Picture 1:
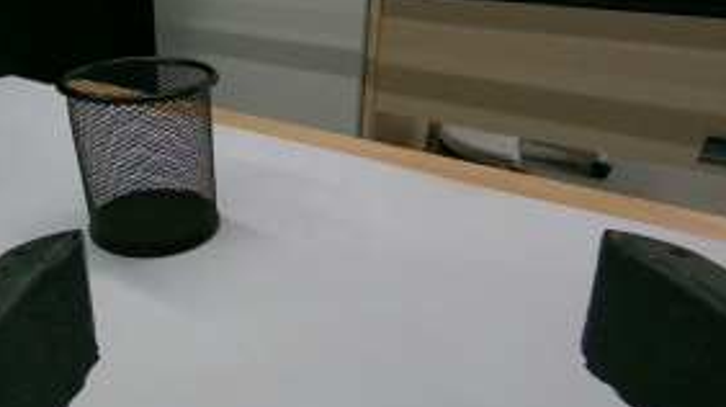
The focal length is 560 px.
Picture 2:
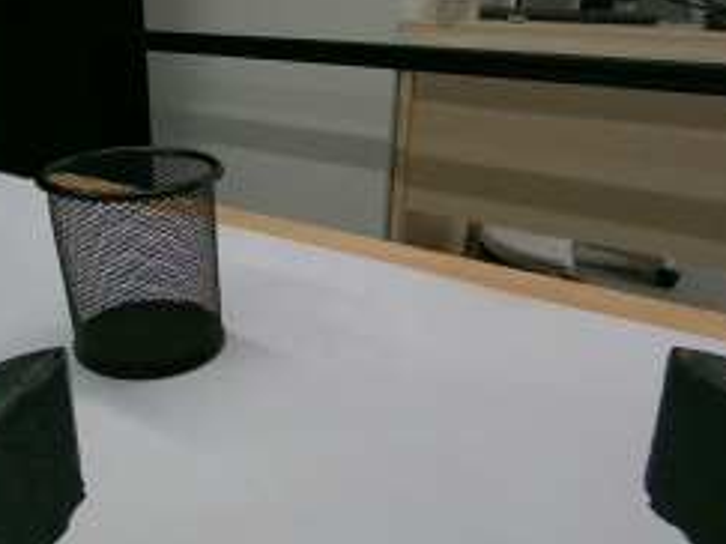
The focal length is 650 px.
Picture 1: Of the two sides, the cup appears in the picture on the left.
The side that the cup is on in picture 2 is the left.
